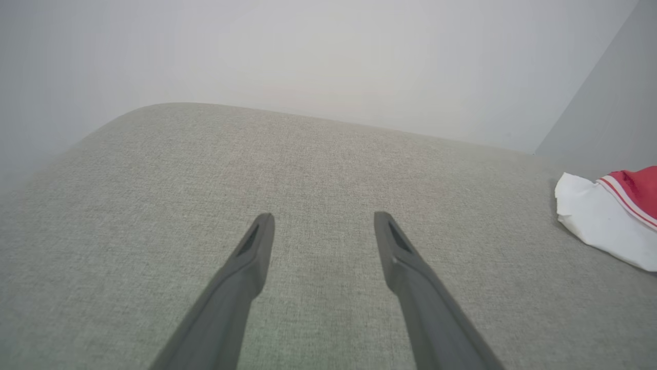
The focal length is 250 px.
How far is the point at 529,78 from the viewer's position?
0.533 m

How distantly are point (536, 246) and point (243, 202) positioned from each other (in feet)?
0.857

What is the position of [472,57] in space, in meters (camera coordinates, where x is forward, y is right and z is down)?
(0.505, 0.299, -0.243)

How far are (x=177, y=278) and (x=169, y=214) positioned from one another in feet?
0.204

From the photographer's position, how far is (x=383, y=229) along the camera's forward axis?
92 millimetres

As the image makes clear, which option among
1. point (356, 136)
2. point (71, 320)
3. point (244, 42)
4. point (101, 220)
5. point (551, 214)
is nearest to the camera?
point (71, 320)

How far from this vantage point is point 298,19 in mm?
460

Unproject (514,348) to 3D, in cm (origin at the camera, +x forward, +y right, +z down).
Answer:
(15.2, 11.9, 10.8)

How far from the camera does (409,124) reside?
585mm

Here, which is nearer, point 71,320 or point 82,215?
point 71,320

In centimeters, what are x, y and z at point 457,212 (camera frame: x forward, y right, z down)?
(23.8, 12.4, 3.3)

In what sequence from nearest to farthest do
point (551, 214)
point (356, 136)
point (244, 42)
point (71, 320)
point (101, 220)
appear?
point (71, 320) → point (101, 220) → point (551, 214) → point (356, 136) → point (244, 42)

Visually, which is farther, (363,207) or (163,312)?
(363,207)

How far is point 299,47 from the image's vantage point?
0.484 meters

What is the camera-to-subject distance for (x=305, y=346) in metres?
0.142

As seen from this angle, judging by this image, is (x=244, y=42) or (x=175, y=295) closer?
(x=175, y=295)

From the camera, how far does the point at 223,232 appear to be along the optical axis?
19.3 centimetres

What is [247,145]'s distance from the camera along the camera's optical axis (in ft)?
0.973

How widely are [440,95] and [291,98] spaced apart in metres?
0.324

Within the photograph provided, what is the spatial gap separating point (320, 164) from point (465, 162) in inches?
7.42

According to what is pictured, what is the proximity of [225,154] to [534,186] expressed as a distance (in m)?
0.362

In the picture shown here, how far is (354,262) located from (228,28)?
0.477 meters

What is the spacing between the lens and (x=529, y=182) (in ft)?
0.984
